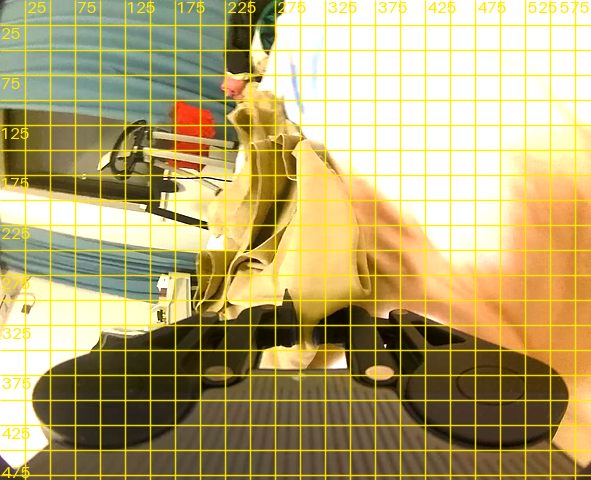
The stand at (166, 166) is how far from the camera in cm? Looks like 105.8 cm.
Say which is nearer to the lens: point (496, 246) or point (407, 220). Should be point (496, 246).
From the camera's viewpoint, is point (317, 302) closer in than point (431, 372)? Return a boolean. false
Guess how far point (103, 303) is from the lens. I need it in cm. 173.5 cm, roughly.
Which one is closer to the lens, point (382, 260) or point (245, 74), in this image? That would be point (382, 260).
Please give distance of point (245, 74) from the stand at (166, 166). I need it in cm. Approximately 52.9 cm.
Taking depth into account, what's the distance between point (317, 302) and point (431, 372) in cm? Roughly 5.3 cm.
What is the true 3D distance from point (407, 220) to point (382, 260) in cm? It's about 2.9 cm.
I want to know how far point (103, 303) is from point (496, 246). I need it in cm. I'd say 241.4 cm.
